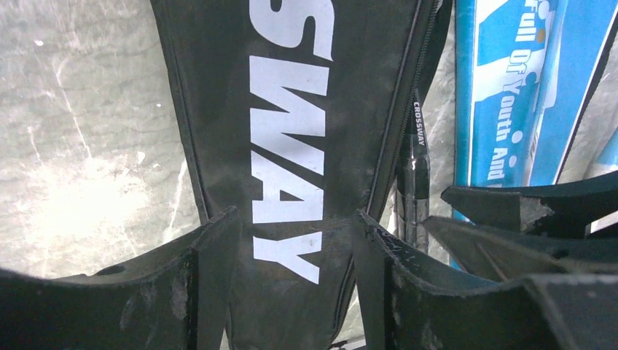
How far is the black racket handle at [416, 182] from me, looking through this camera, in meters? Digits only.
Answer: 0.247
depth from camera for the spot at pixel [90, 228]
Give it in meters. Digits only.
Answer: 0.193
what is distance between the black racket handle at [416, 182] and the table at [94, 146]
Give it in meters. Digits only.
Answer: 0.220
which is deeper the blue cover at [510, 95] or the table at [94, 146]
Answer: blue cover
